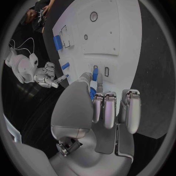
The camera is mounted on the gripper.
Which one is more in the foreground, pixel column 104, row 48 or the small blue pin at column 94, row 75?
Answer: pixel column 104, row 48
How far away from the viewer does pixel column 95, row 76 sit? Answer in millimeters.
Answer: approx. 134 millimeters
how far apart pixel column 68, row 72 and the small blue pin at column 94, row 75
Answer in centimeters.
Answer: approx. 19.0 centimeters
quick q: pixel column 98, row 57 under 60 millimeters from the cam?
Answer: no
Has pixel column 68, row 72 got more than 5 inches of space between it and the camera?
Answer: yes
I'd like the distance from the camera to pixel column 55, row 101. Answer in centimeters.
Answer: approx. 88.5 centimeters
